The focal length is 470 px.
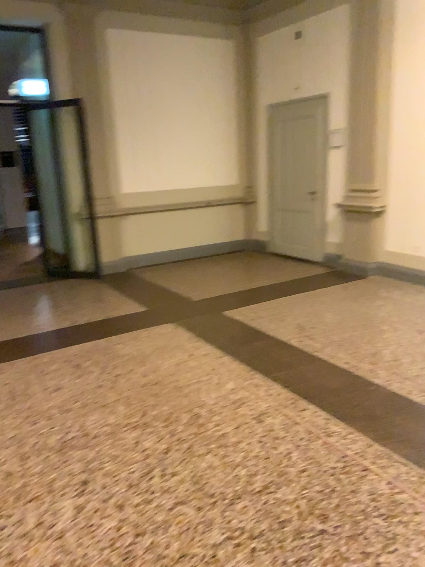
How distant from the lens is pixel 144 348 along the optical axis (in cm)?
385

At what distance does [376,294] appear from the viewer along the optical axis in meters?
4.96

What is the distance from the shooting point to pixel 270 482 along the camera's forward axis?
220cm

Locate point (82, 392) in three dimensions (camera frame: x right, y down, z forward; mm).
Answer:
(-869, 768, 3158)

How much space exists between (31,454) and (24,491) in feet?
1.00

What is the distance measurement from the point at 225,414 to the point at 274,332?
4.56ft

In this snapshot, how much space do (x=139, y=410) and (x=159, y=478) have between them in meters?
0.67

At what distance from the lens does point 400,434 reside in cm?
253

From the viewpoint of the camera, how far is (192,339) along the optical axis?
399 cm

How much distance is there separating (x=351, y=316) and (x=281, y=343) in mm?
936

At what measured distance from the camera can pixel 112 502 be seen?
6.96ft

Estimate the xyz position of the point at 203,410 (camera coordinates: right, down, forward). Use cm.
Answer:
(-5, 80, 287)

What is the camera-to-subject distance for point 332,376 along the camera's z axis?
322 cm

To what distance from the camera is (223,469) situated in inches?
91.0

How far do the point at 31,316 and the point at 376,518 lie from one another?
12.3 ft

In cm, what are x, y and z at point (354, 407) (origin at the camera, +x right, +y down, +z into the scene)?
(85, 78, 281)

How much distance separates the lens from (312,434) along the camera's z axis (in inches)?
101

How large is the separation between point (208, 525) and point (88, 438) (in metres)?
0.94
